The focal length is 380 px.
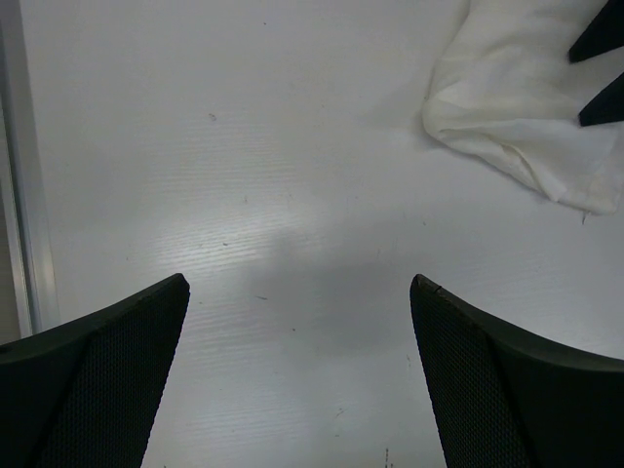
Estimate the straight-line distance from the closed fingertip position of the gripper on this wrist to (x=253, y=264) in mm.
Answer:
201

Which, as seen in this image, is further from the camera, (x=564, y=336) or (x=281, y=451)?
(x=564, y=336)

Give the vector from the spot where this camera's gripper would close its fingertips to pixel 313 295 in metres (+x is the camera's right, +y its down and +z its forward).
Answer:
(0.007, 0.036, 0.198)

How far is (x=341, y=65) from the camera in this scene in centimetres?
35.6

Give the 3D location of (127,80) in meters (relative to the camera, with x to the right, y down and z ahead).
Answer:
(-0.166, -0.141, 0.341)

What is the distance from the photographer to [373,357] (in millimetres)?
351

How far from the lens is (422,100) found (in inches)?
14.21

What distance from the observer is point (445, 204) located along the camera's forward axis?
1.180ft

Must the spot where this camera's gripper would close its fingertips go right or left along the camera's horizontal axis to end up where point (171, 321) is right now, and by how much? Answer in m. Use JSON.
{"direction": "left", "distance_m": 0.042}

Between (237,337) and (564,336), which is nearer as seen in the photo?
(237,337)

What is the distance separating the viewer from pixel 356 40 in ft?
1.175

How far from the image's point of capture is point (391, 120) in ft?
1.175

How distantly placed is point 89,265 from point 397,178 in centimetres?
28.7

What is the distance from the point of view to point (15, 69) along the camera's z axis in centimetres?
33.8

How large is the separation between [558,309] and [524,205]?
0.348ft

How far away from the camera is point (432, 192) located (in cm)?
35.9

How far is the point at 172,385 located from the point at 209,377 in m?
0.033

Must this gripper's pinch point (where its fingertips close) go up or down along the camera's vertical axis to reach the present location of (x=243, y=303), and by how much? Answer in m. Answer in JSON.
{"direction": "down", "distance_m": 0.042}

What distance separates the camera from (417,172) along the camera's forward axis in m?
0.358

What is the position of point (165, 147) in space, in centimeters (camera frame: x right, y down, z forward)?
(-13.1, -8.0, 34.1)

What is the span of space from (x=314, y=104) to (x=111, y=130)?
0.183m

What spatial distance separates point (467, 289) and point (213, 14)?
347mm

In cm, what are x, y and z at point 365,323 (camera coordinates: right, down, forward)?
(4.9, 7.8, 35.1)

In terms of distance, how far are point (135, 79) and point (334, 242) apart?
0.761ft
